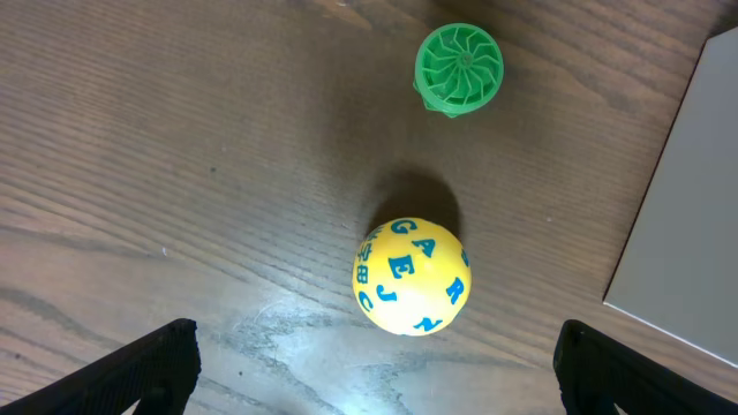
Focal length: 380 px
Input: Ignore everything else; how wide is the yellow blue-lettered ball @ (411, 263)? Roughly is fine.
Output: That'd be about 6cm.
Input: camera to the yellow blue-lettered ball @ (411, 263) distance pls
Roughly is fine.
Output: It's roughly 18cm from the lens.
